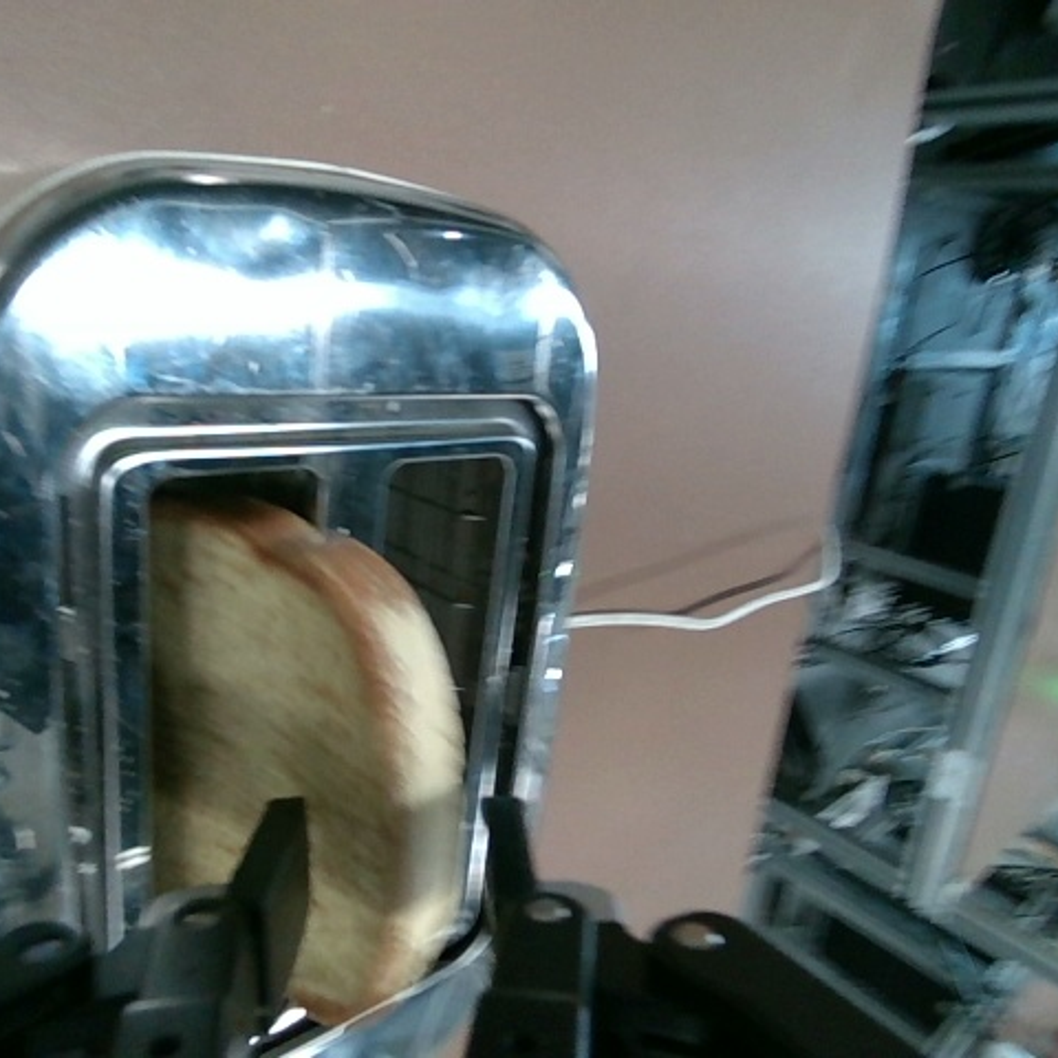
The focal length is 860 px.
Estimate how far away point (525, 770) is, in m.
0.240
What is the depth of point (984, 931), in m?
1.342
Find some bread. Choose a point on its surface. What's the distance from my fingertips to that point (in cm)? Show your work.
Where the fingertips would meet: pixel (396, 843), depth ≈ 16.4 cm
Bread: pixel (303, 682), depth ≈ 16.3 cm
Forward = object depth - fingertip depth = 16.3 - 16.4 = -0.1 cm
Right of the fingertips ≈ -1.8 cm
Down from the fingertips ≈ -3.1 cm
Straight-line distance = √(forward² + right² + down²) = √((-0.1)² + (-1.8)² + (-3.1)²) = 3.6 cm
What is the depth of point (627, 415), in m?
0.495
